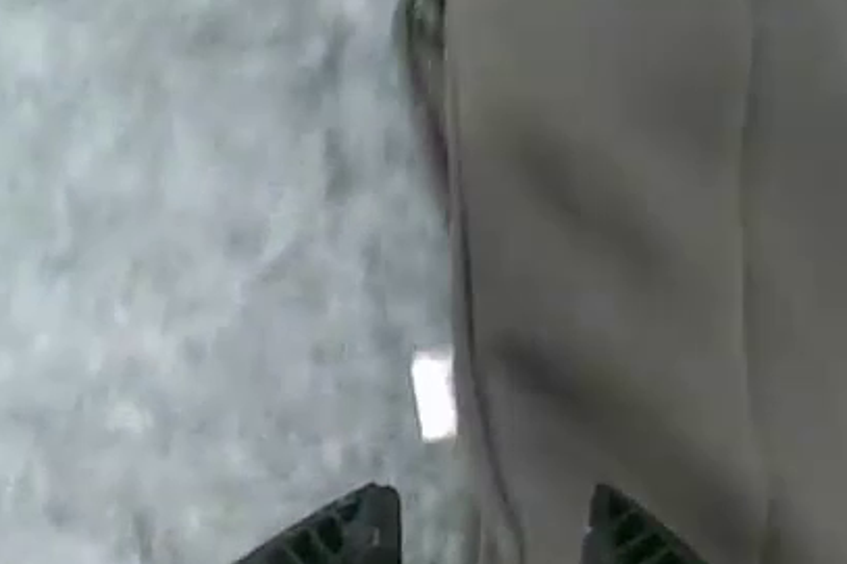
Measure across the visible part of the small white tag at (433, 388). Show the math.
True size ~ 1.8 cm
Opposite edges: (430, 349), (437, 441)
Size in pixels = sqrt((437 - 430)**2 + (441 - 349)**2) = 92 px
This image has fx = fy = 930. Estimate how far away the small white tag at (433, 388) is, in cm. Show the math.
Distance = focal length * true size / size in pixels = 930 * 1.8 / 92 = 18.2 cm
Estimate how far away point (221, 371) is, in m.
0.18
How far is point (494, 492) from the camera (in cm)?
18.1
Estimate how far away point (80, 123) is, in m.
0.17
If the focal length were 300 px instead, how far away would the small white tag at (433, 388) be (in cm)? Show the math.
Distance = focal length * true size / size in pixels = 300 * 1.8 / 92 = 5.9 cm
